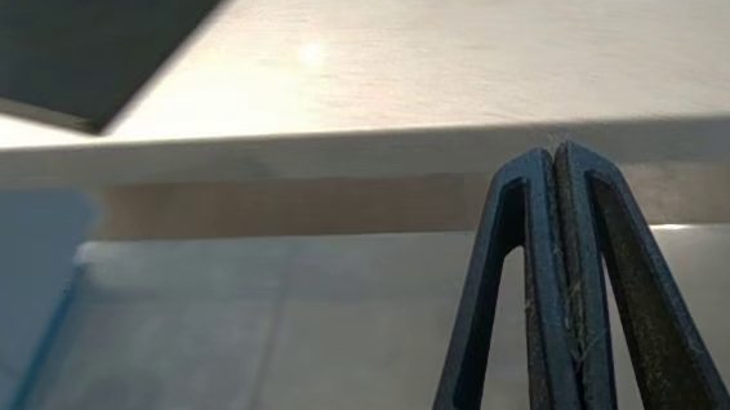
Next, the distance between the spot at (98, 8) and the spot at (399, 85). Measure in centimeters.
24.5 cm.
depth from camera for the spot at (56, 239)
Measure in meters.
1.359 m.
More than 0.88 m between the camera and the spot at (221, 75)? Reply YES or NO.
NO.
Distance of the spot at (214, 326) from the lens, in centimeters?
139.1 cm.
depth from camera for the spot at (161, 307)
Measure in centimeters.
144.1 cm.
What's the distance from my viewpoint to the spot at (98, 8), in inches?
23.7 in.
